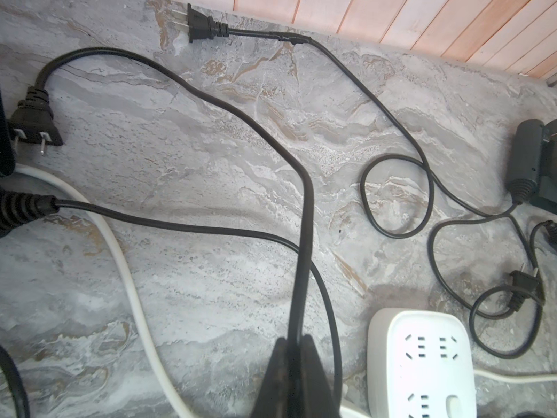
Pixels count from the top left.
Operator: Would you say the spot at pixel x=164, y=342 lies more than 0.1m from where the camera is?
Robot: yes
